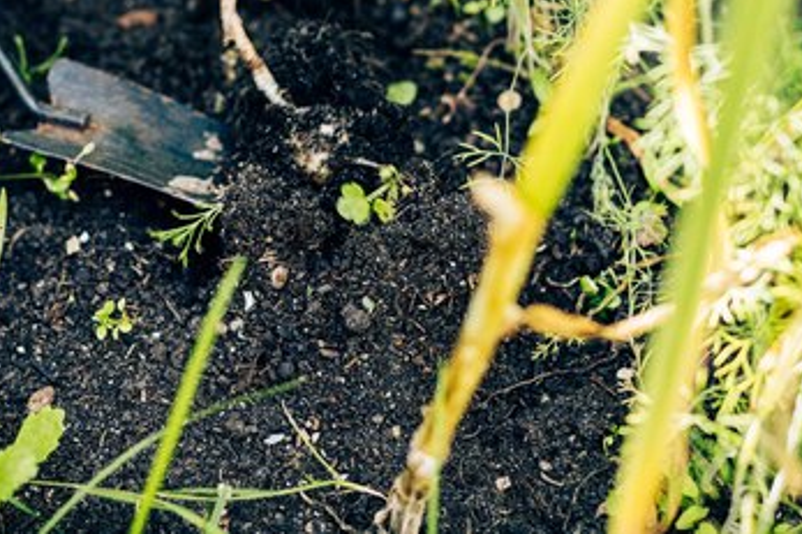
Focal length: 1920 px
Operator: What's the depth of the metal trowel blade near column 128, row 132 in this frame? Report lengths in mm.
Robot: 867 mm or so.
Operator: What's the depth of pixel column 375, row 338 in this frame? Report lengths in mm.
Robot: 808 mm or so.
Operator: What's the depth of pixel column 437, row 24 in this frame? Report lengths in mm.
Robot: 929 mm or so.
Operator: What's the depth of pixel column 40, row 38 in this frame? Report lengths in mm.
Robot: 944 mm or so.
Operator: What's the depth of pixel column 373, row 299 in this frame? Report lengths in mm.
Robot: 810 mm or so.
